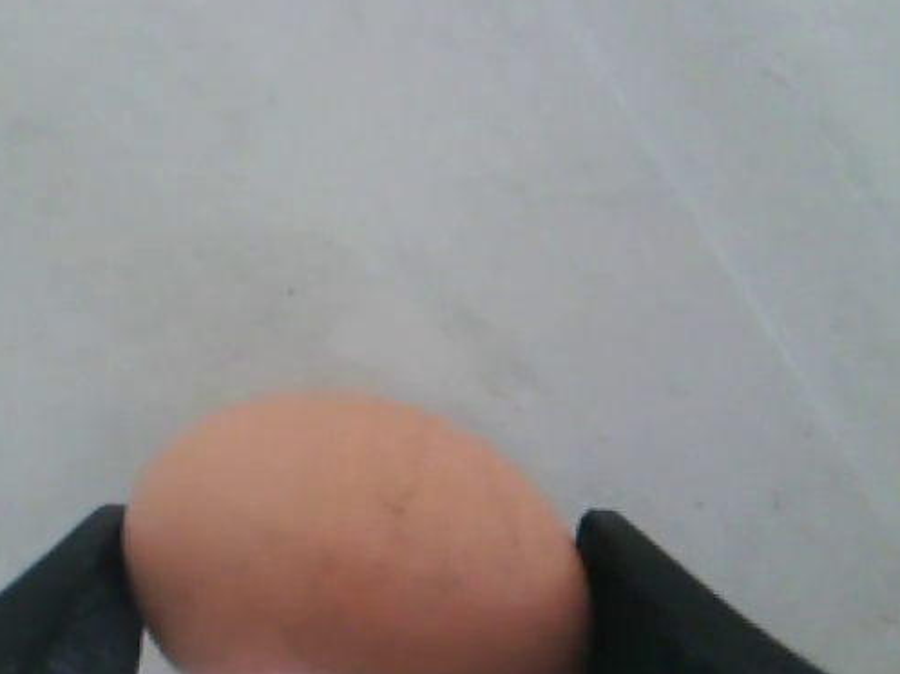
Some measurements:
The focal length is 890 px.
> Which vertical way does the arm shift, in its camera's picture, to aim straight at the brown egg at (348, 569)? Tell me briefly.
Up, as the camera sees it.
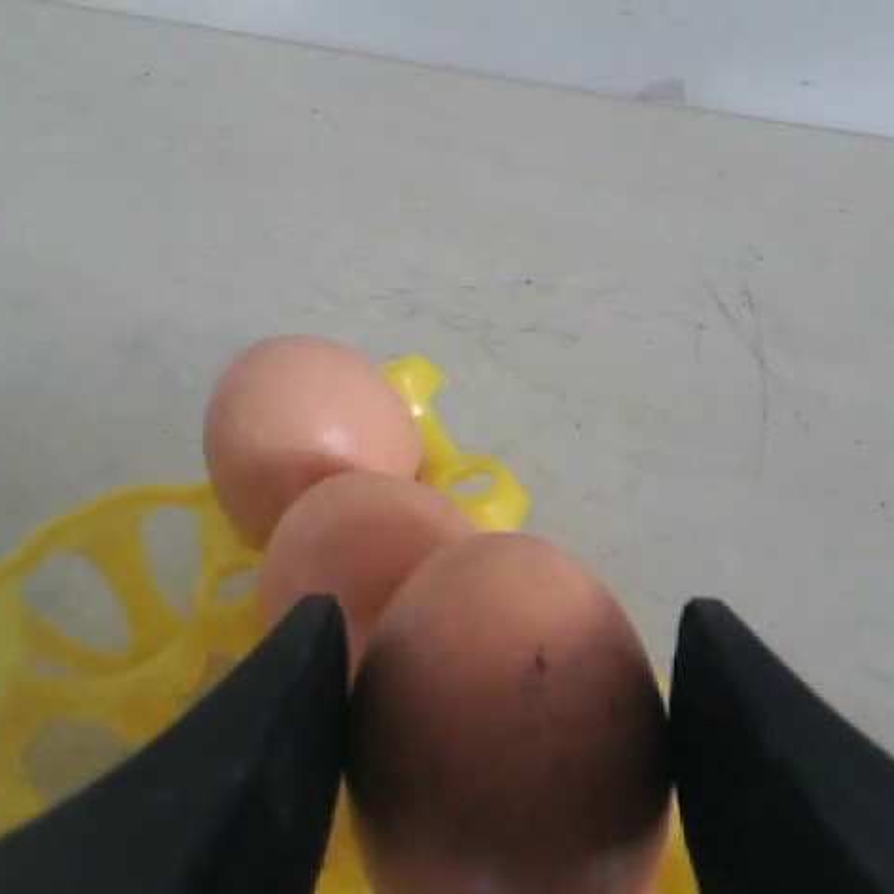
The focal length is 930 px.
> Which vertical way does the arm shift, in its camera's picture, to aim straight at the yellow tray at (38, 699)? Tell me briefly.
Down, as the camera sees it.
